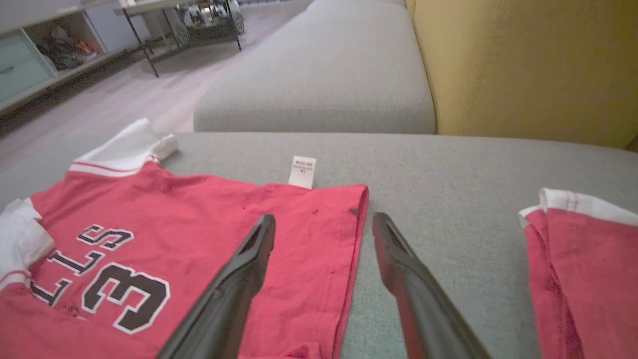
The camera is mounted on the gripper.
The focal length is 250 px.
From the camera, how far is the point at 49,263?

around 0.226 meters

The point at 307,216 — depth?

around 0.230 meters

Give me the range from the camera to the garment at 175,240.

around 0.224 meters

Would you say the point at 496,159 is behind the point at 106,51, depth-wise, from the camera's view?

nope

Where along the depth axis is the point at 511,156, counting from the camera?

around 0.294 meters

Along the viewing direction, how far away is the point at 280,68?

around 0.597 meters

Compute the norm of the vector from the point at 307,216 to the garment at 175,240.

around 0.123 meters

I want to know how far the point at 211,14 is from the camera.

around 2.473 meters

